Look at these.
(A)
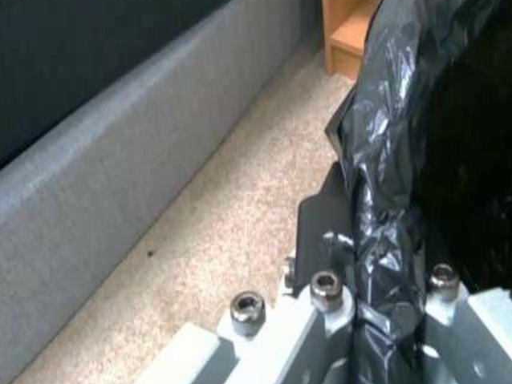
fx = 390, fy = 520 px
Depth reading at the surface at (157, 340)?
53.3 cm
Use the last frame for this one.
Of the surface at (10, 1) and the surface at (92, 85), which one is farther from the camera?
the surface at (92, 85)
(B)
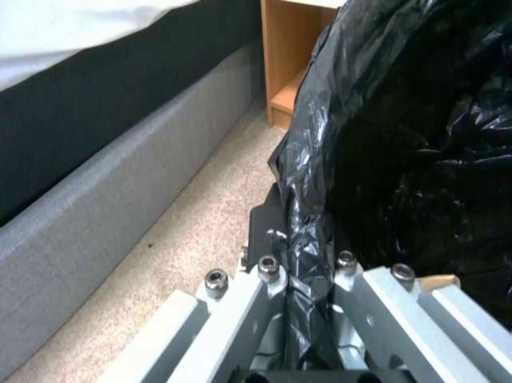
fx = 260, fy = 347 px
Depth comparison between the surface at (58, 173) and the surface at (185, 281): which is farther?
the surface at (185, 281)
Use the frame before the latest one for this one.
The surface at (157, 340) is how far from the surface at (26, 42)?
30.2 cm
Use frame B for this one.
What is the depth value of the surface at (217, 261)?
54.5 cm
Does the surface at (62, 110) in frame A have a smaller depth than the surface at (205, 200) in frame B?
yes
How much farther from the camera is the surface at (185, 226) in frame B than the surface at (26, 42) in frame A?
18.7 cm
